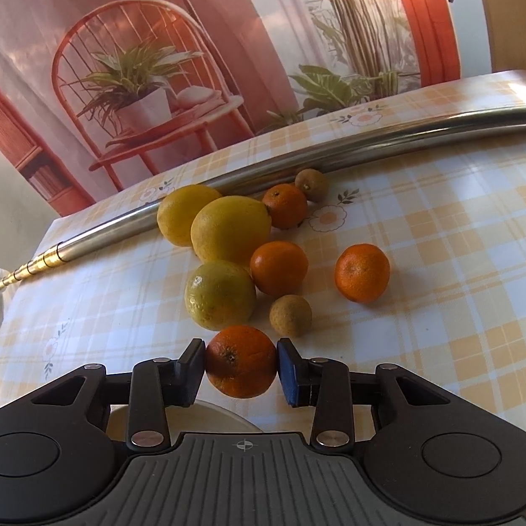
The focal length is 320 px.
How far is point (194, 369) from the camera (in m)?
0.111
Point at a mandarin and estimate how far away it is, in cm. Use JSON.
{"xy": [242, 360], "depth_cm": 12.1}
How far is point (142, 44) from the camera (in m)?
0.508
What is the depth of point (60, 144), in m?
0.722
